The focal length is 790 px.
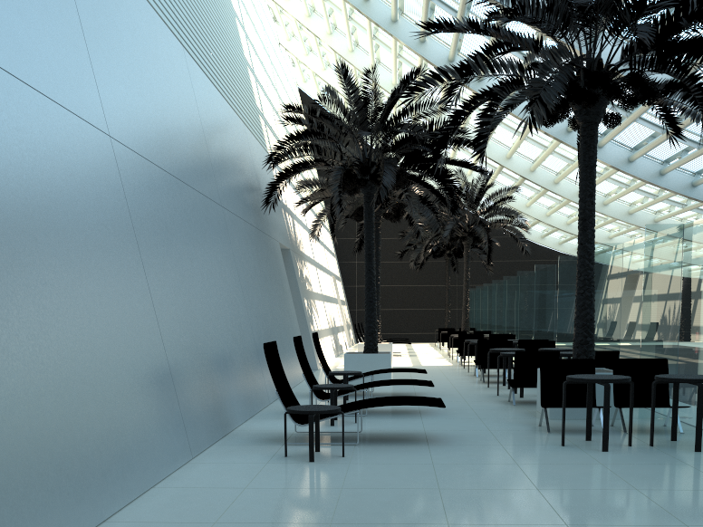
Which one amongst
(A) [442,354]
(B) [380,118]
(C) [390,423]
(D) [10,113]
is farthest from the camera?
(A) [442,354]

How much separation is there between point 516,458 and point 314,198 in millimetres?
15231

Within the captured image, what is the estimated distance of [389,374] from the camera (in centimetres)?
1658

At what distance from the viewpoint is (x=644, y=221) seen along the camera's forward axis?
94.7ft

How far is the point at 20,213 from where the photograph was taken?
5582mm

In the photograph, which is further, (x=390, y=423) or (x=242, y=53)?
(x=242, y=53)

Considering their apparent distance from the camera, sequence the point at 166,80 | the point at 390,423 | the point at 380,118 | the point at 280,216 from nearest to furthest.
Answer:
the point at 390,423 → the point at 166,80 → the point at 380,118 → the point at 280,216

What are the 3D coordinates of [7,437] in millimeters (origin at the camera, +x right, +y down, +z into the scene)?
(-1994, 1001, 4492)

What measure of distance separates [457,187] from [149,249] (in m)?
11.0

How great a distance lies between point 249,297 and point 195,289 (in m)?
3.64

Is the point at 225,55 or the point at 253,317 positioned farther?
the point at 225,55

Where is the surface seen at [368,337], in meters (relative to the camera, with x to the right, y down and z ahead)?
(0.36, 1.60, 17.17)

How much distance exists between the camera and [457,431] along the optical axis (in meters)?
9.68

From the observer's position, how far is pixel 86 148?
24.1 feet

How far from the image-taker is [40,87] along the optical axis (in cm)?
665

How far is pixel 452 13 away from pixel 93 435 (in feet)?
56.1

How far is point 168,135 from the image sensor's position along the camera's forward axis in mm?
10706

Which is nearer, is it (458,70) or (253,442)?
(253,442)

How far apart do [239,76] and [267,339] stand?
7844 mm

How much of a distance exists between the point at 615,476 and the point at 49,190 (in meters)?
5.28

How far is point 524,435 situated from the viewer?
9276 millimetres

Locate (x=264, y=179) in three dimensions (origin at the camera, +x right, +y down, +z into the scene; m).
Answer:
(-2.07, -1.94, 19.64)

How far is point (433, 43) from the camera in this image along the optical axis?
23.5 m
